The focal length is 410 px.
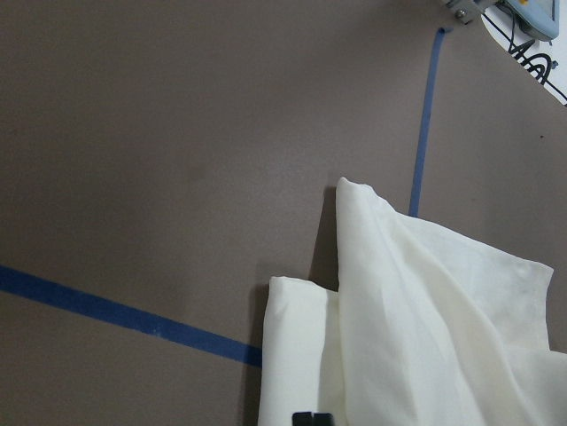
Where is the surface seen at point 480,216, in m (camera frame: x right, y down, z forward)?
(0.182, 0.001, 0.382)

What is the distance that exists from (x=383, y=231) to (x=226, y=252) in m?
0.13

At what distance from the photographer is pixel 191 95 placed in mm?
251

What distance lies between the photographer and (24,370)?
0.587 feet

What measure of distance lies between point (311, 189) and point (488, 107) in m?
0.26

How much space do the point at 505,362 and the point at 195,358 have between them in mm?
266

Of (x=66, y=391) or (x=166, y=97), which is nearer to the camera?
(x=66, y=391)

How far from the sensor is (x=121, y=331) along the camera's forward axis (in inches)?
7.98

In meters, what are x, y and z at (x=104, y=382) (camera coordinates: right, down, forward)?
(-0.084, 0.078, 0.194)

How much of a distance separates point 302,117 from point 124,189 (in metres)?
0.14

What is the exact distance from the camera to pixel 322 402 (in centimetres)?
24.0

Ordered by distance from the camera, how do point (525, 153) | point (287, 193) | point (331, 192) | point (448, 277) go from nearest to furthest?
point (287, 193), point (331, 192), point (448, 277), point (525, 153)

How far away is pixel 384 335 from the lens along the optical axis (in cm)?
25.4

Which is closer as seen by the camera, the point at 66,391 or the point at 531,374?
the point at 66,391

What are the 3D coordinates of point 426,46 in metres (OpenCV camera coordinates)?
(0.136, -0.161, 0.394)

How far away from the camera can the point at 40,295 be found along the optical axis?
188 mm

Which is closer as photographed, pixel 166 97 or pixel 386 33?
pixel 166 97

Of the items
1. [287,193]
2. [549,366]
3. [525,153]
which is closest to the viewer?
[287,193]

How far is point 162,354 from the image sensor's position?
0.690 feet

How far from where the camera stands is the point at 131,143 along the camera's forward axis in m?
0.23

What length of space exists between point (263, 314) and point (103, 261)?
9.4 cm

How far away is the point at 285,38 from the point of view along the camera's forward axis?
0.30m

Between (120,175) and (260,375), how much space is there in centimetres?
13.6
